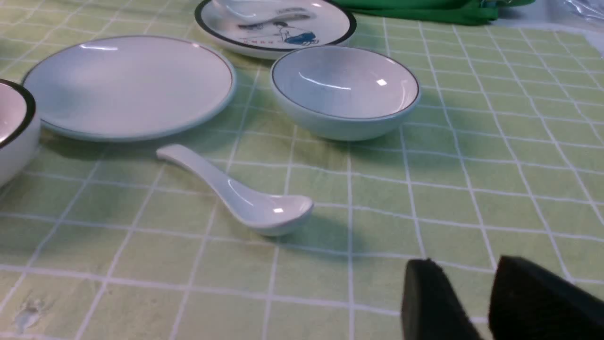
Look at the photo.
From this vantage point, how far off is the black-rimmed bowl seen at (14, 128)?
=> 265 mm
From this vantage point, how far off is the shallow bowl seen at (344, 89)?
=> 410 mm
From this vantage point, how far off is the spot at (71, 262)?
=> 254 mm
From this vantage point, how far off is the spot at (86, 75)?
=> 396 mm
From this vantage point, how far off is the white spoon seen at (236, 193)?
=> 302 mm
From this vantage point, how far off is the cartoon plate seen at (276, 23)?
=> 524 mm
